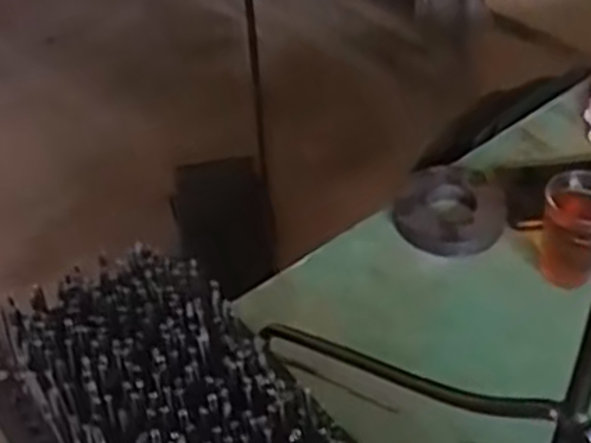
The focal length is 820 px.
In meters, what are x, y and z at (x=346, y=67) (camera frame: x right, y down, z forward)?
(0.106, -0.313, 1.677)

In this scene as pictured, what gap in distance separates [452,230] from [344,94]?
41.86 inches

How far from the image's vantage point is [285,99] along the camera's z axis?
1707 millimetres

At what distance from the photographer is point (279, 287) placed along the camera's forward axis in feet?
2.147

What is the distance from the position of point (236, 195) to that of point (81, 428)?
1.292m

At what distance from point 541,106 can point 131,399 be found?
53.4 cm

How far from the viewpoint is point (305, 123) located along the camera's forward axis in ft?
5.686

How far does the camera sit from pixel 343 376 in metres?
0.567

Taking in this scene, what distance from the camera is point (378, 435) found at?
59.5 cm

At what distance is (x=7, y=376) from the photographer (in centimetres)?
50.9

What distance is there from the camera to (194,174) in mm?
1652

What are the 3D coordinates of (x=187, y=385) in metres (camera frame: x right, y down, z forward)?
(-0.056, 0.087, 0.444)

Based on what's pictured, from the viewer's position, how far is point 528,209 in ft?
2.267

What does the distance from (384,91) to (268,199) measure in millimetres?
330

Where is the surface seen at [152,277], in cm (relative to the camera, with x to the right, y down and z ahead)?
(-8.5, 3.4, 50.6)

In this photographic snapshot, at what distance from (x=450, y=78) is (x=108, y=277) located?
4.181ft

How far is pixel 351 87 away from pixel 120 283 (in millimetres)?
1259

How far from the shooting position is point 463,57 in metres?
1.637
